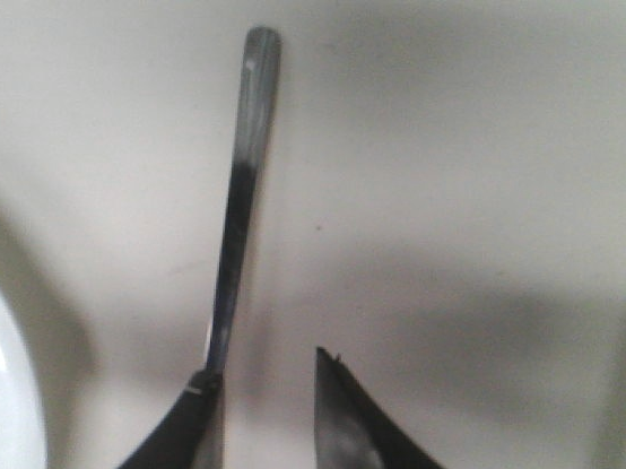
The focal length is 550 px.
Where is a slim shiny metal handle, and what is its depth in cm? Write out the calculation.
Pixel: (261, 55)
Opposite edges: (222, 368), (265, 29)
Span in the image = √((265 - 222)² + (368 - 29)²) = 342 px
Actual span ≈ 9.8 cm
Depth = focal length × actual span / span in the image = 550 × 9.8 / 342 = 15.8 cm
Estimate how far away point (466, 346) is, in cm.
16.8
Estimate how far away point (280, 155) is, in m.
0.16
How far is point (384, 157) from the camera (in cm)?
16.2
